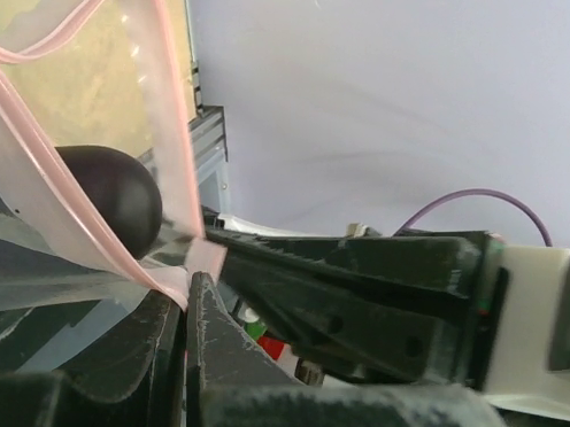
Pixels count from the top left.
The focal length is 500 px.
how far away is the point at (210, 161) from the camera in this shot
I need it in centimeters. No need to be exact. 80 cm
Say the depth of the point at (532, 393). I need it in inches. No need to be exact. 7 in
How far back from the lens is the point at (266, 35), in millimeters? 723 mm
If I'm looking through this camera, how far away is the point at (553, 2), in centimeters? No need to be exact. 59 cm
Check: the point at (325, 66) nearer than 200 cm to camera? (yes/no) yes
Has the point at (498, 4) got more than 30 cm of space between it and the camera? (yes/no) yes
